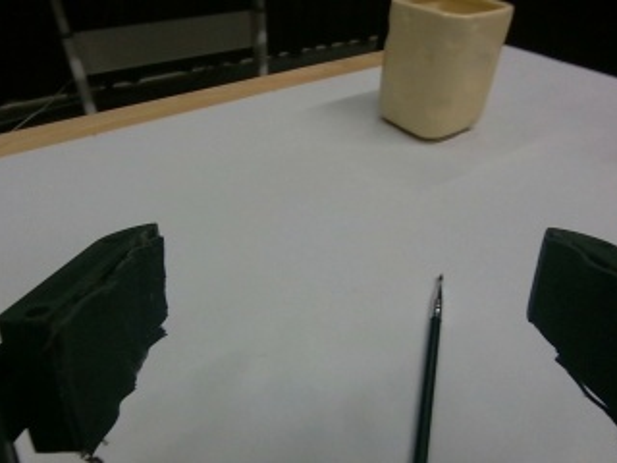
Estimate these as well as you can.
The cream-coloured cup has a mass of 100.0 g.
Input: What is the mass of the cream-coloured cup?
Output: 100.0 g
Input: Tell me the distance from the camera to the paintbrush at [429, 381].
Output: About 20.1 cm.
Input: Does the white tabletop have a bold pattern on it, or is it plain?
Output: The white tabletop looks plain, with no bold pattern.
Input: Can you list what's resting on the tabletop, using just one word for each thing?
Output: Cup, paintbrush
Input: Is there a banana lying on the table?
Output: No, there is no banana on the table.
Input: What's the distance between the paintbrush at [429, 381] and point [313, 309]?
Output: About 7.1 cm.
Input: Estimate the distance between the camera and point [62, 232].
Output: About 27.7 cm.
